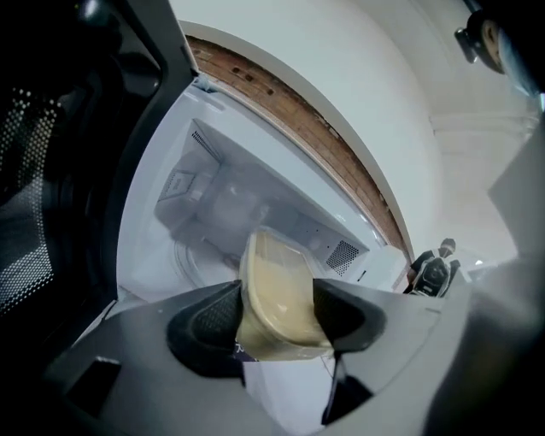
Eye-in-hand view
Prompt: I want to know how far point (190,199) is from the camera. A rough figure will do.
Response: roughly 29cm

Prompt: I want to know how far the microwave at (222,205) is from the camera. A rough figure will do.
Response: roughly 35cm

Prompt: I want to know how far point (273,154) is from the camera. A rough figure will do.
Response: roughly 10cm

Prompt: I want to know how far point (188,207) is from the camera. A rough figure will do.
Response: roughly 28cm

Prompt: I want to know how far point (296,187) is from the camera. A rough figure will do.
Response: roughly 12cm

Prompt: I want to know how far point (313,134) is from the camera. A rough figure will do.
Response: roughly 55cm

